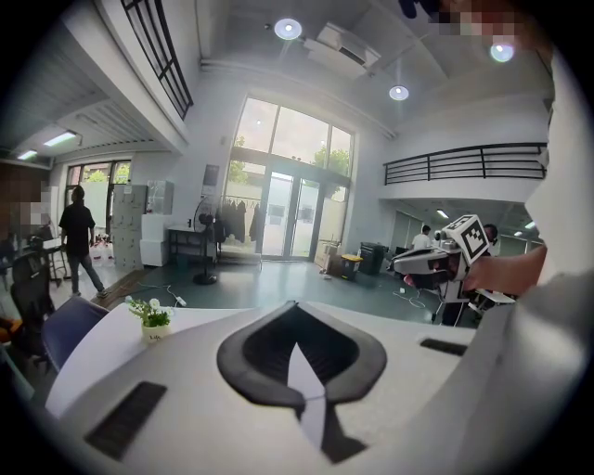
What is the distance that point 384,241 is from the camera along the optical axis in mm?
5174

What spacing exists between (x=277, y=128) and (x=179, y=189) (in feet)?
9.91

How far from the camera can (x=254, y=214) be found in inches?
122.30

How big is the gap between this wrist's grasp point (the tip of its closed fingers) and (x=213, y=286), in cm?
254.6

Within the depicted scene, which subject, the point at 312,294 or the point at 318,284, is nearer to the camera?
the point at 312,294

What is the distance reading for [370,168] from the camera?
4.42 metres

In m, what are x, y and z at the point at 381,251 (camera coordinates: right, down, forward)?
(2.693, 0.531, 3.908)

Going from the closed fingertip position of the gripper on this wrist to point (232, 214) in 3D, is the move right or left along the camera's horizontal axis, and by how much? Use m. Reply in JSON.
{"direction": "left", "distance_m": 1.374}

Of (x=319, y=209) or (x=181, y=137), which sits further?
(x=319, y=209)

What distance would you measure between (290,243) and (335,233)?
1.60m

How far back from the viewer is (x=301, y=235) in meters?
4.16

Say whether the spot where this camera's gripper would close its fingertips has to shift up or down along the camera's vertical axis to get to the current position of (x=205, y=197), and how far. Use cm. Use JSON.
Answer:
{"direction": "up", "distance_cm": 90.4}

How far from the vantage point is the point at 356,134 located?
413.4cm

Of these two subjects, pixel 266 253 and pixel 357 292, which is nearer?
pixel 357 292

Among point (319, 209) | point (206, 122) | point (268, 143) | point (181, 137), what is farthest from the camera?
point (319, 209)

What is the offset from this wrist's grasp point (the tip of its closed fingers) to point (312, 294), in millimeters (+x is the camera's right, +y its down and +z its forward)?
(306, 1042, 2313)

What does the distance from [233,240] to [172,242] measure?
4.772 feet

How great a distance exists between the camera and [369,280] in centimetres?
338.3

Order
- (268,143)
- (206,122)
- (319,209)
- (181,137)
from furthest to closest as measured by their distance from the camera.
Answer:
(319,209) > (268,143) > (206,122) > (181,137)

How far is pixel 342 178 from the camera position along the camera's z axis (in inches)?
173.17

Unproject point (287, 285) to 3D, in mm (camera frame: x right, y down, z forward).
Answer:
(-154, 995, 2646)

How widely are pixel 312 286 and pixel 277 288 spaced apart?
2.382ft

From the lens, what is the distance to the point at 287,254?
13.354 feet

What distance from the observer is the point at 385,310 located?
6.704 feet

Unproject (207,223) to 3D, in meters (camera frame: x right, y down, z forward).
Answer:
(-1.411, -0.189, 2.030)

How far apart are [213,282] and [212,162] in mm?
2575

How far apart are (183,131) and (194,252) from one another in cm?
264.0
